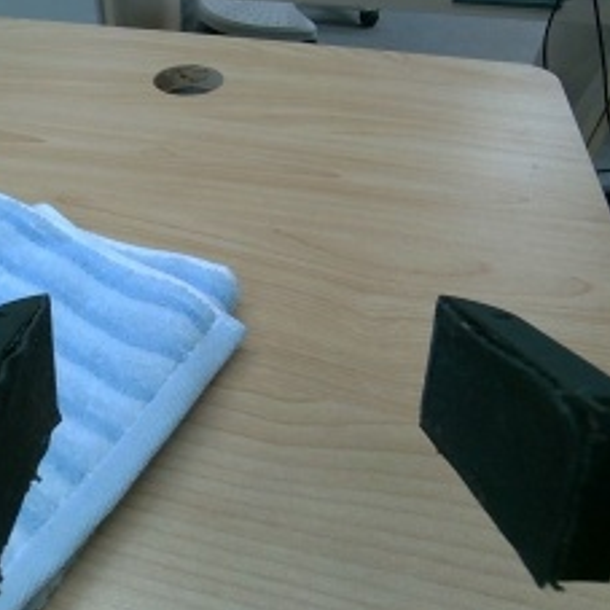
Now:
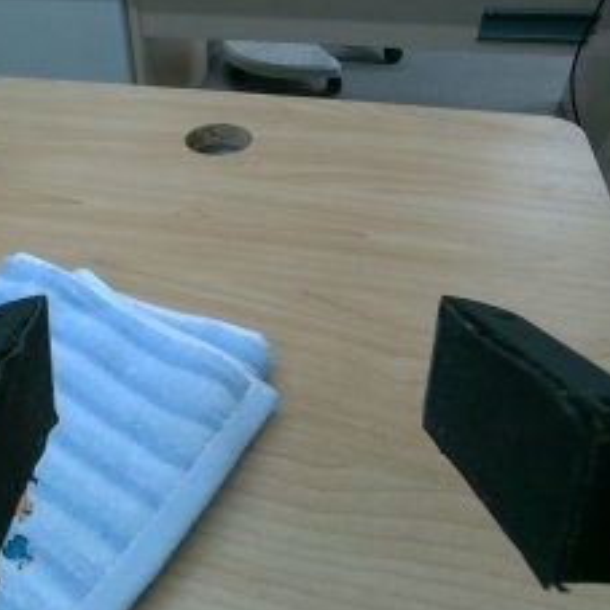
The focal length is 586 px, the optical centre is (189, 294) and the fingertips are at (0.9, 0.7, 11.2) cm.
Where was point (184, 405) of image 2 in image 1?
[146, 337]
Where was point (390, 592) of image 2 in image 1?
[357, 522]
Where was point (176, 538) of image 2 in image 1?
[135, 471]
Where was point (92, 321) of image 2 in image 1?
[51, 254]
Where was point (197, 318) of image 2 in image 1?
[162, 253]
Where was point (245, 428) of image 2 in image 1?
[210, 361]
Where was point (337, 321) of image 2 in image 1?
[307, 258]
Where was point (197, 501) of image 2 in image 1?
[158, 433]
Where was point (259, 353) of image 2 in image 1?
[225, 286]
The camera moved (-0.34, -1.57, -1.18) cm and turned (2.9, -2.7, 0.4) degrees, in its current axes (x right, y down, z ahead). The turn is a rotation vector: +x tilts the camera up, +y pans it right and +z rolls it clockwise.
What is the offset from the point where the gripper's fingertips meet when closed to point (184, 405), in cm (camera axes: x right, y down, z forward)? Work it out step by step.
Same point in image 1: (146, 337)
Lens distortion: small
Corrected for the turn = (146, 337) rotated by (-2.9, 2.7, -0.4) degrees = (174, 367)
Disparity in y = 367 - 405 = -38 px
Pixels from centre = 367 - 294 = 73 px
Depth = (focal length × move down - pixels from centre × move ahead) / disparity = (586 × (-1.57) - 73 × (-1.18)) / (-38) = (-920.02 - (-86.14)) / (-38) = -833.88 / (-38) = 21.9 cm
Right of the camera = (x - centre x) × depth / focal length = (184 - 189) × 21.9 / 586 = -0.2 cm
Down from the camera = (y - centre y) × depth / focal length = (405 - 294) × 21.9 / 586 = 4.1 cm
From the fingertips = (right, down, depth) - fingertips = (-0.2, 4.1, 21.9) - (0.9, 0.7, 11.2) = (-1.1, 3.4, 10.7) cm
Would closing now pinch that exact spot? no
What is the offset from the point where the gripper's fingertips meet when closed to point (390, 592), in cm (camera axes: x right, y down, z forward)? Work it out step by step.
Same point in image 1: (357, 522)
Lens distortion: small
Corrected for the turn = (357, 522) rotated by (-2.9, 2.7, -0.4) degrees = (393, 559)
Disparity in y = 559 - 592 = -33 px
Pixels from centre = 559 - 294 = 265 px
Depth = (focal length × move down - pixels from centre × move ahead) / disparity = (586 × (-1.57) - 265 × (-1.18)) / (-33) = (-920.02 - (-312.7)) / (-33) = -607.32 / (-33) = 18.4 cm
Right of the camera = (x - centre x) × depth / focal length = (390 - 189) × 18.4 / 586 = 6.3 cm
Down from the camera = (y - centre y) × depth / focal length = (592 - 294) × 18.4 / 586 = 9.4 cm
From the fingertips = (right, down, depth) - fingertips = (6.3, 9.4, 18.4) - (0.9, 0.7, 11.2) = (5.4, 8.7, 7.2) cm
Would closing now pinch that exact spot? no
